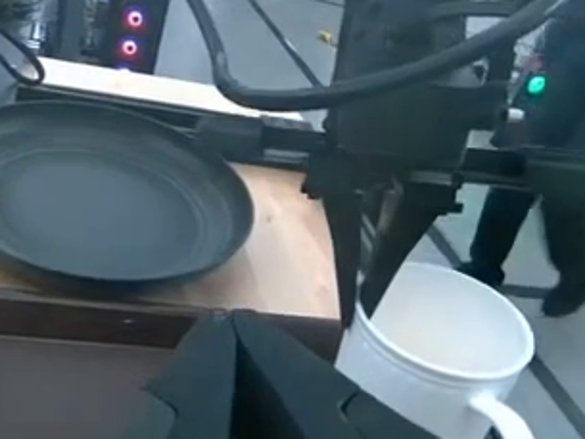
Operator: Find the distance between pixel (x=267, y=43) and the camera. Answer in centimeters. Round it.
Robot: 400cm
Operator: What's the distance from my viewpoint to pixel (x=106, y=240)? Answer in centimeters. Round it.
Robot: 46cm
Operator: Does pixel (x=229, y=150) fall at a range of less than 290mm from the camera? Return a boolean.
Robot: false
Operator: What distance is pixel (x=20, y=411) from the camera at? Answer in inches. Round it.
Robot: 12in
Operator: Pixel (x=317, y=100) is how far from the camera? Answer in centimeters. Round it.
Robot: 28cm
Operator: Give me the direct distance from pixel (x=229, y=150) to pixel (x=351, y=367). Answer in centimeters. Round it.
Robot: 34cm
